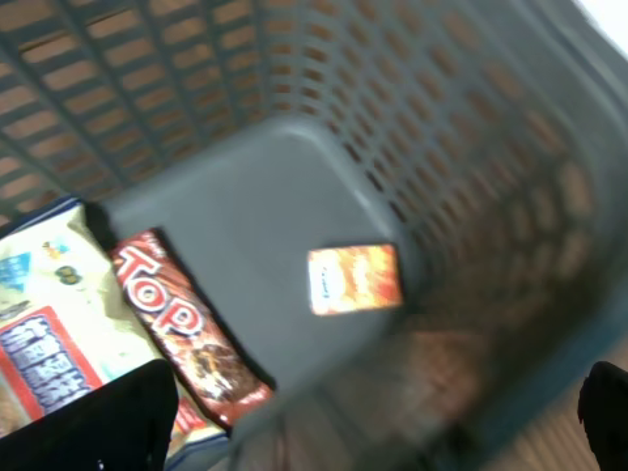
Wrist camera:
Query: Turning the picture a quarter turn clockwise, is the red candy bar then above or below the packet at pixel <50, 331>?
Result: Below.
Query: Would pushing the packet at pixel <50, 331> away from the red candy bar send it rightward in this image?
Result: No.
